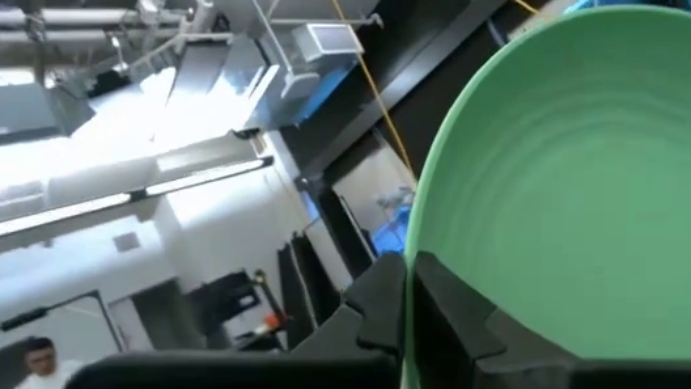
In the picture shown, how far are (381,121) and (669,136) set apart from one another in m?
3.46

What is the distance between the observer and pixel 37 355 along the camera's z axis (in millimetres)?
2855

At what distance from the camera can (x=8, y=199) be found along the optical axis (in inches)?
123.84

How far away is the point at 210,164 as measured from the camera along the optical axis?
3955mm

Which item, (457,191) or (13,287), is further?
(13,287)

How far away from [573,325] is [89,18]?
8.940 feet

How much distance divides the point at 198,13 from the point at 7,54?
1058 millimetres

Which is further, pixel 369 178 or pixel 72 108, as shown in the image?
pixel 369 178

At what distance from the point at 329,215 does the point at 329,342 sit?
7.166 feet

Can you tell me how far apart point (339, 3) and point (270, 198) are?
204.9cm

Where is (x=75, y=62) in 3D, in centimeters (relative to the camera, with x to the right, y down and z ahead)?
(-163.1, -79.8, 259.7)

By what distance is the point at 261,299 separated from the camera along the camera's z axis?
10.528 ft

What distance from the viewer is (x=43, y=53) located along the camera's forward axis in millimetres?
2450

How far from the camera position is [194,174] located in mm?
3843

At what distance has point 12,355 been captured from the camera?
2.86 meters

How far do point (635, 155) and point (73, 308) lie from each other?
375.5cm

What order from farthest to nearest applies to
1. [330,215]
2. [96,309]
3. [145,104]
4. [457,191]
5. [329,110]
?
[329,110], [96,309], [145,104], [330,215], [457,191]

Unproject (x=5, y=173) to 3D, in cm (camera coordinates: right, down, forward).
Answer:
(-226.3, -13.8, 286.6)

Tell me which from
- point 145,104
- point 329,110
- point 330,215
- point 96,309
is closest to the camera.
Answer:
point 330,215

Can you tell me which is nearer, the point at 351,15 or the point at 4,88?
the point at 4,88

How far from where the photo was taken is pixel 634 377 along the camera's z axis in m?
0.03

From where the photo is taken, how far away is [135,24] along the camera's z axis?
7.878ft

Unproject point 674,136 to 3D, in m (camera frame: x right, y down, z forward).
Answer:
(0.131, -0.023, 0.163)
